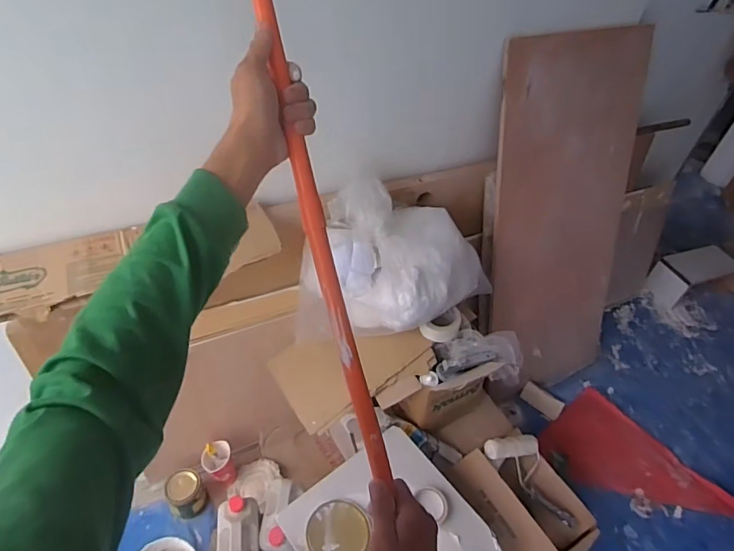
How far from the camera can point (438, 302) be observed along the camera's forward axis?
124.8cm

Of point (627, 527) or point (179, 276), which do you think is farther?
point (627, 527)

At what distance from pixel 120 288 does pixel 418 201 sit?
48.11 inches

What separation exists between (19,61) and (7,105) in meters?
0.112

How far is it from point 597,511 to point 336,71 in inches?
64.77

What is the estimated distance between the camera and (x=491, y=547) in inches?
47.38

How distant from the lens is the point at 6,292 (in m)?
0.997

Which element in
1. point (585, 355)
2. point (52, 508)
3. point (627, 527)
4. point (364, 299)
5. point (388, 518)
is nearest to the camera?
point (52, 508)

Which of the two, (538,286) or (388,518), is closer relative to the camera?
(388,518)

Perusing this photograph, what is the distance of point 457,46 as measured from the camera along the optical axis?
1.308m

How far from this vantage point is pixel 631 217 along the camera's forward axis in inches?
82.46

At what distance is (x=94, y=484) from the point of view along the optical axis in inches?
11.26

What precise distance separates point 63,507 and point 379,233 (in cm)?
108.3

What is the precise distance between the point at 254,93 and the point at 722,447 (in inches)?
89.13

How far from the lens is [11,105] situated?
43.94 inches

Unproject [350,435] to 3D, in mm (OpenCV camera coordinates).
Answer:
(-52, 486, 1473)

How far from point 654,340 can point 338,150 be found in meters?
1.838

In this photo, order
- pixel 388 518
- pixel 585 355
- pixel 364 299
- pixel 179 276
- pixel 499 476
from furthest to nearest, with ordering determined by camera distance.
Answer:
1. pixel 585 355
2. pixel 499 476
3. pixel 364 299
4. pixel 388 518
5. pixel 179 276

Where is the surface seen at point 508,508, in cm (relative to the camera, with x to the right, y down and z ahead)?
(39.5, 65.2, 135.8)

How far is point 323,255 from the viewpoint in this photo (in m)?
0.492

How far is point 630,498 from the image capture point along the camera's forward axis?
1.714 meters

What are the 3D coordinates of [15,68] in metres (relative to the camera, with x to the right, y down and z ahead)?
(-0.782, -0.461, 1.070)

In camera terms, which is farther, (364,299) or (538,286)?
(538,286)
